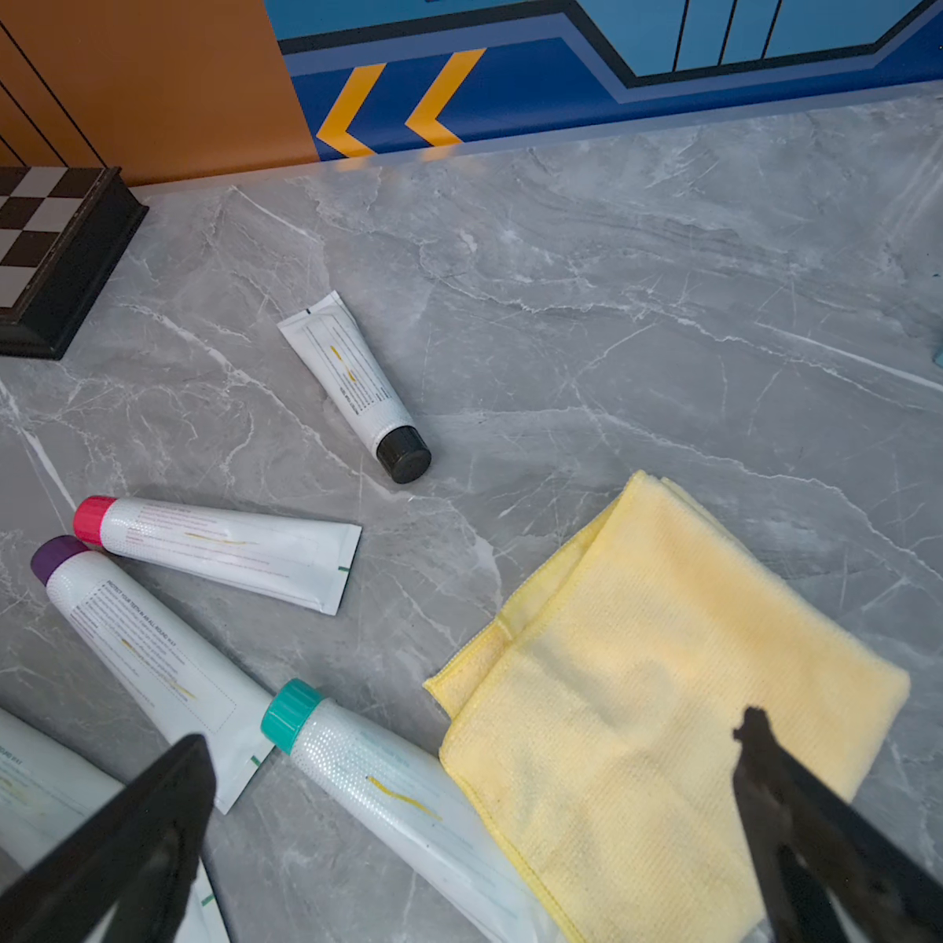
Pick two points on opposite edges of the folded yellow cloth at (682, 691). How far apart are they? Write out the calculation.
Actual span: about 16.8 cm
Opposite edges: (527, 883), (776, 576)
Apparent span = sqrt((776 - 527)^2 + (883 - 576)^2) = 395 px
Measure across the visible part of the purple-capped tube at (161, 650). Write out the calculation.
Actual span: about 16.8 cm
Opposite edges: (69, 535), (256, 768)
Apparent span = sqrt((256 - 69)^2 + (768 - 535)^2) = 299 px
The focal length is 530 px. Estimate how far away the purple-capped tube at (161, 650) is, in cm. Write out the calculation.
Depth = focal length * actual span / apparent span = 530 * 16.8 / 299 = 29.8 cm
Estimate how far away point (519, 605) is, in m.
0.270
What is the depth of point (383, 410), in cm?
31.6
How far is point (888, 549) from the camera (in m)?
0.280
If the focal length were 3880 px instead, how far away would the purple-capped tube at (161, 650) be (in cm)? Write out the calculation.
Depth = focal length * actual span / apparent span = 3880 * 16.8 / 299 = 218.0 cm
